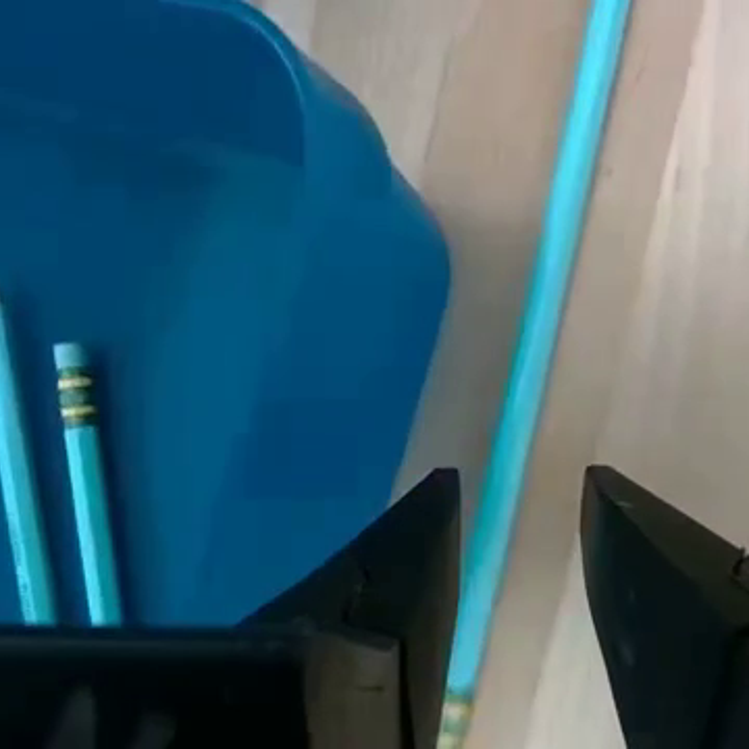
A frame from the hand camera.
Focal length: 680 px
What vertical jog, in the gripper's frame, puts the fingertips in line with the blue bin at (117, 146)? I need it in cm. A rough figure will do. Up by 5 cm
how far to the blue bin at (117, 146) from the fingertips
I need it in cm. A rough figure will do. Approximately 13 cm
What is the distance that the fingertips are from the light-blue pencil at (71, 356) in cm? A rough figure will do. Approximately 12 cm
